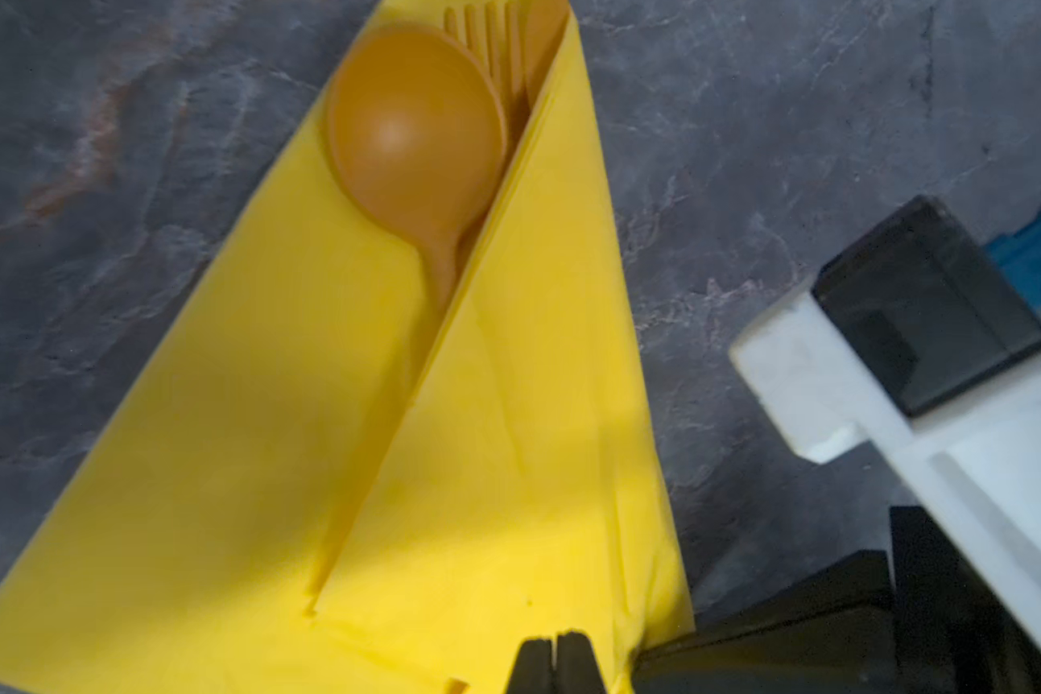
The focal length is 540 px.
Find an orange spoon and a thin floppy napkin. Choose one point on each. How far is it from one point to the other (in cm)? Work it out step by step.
Orange spoon: pixel (413, 109), depth ≈ 12.5 cm
Thin floppy napkin: pixel (365, 494), depth ≈ 14.2 cm
Gap across the image ≈ 8.8 cm
Depth gap = 14.2 − 12.5 = 1.7 cm
Straight-line distance = √(gap across the image² + depth gap²) = √(8.8² + 1.7²) = 9.0 cm
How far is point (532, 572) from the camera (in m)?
0.154
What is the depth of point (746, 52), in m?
0.167
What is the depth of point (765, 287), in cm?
17.7
